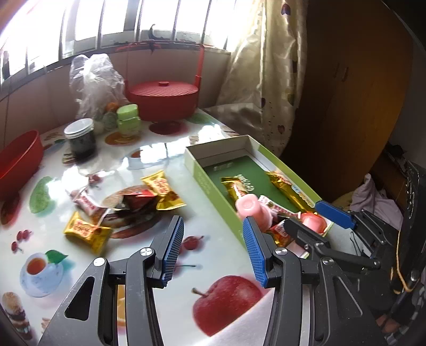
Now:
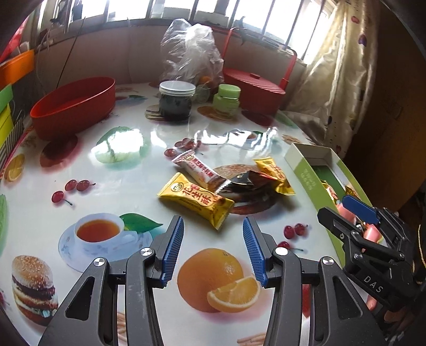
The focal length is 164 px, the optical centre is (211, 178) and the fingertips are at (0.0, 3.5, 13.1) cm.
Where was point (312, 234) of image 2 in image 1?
[211, 245]
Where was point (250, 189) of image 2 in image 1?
[132, 211]
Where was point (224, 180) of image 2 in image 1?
[105, 209]
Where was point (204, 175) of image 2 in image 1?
[89, 209]
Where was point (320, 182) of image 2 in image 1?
[215, 183]
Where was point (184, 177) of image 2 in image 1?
[76, 214]
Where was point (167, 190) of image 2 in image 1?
[67, 227]
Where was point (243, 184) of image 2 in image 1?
[119, 209]
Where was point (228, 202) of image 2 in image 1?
[105, 230]
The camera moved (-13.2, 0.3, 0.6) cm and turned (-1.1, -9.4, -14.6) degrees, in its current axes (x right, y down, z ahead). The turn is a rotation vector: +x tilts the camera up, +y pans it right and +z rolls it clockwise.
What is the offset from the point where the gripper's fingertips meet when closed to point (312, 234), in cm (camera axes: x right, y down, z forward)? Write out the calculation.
In image 1: (211, 245)
Lens distortion: too large to triangulate
Depth by eye ≈ 18.9 cm
Right of the camera ≈ 14.2 cm
Down from the camera ≈ 7.8 cm
From the fingertips = (right, down, depth) - fingertips = (14.2, 7.8, 18.9) - (0.0, 3.5, 13.1) = (14.2, 4.3, 5.8) cm
Between the fingers? no
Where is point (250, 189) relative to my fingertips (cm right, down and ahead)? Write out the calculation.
In image 1: (132, 211)
Lens distortion: too large to triangulate
Depth by eye ≈ 21.2 cm
Right of the camera = (x - centre x) * depth / focal length = (250 - 211) * 21.2 / 164 = 5.0 cm
Down from the camera = (y - centre y) * depth / focal length = (189 - 178) * 21.2 / 164 = 1.4 cm
From the fingertips = (right, down, depth) - fingertips = (5.0, 1.4, 21.2) - (0.0, 3.5, 13.1) = (5.0, -2.1, 8.1) cm
Between the fingers? no
